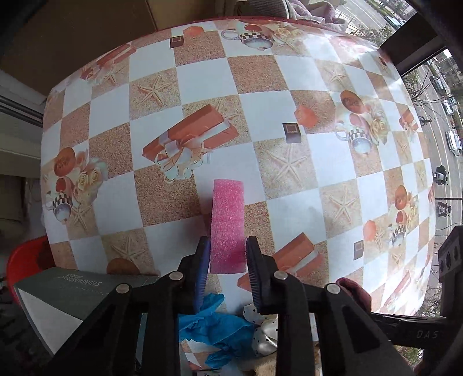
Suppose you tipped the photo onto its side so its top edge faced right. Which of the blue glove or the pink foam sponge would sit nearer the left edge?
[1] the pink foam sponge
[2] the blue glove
2
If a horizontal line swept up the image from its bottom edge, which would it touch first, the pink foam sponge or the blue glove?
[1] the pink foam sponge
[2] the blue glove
2
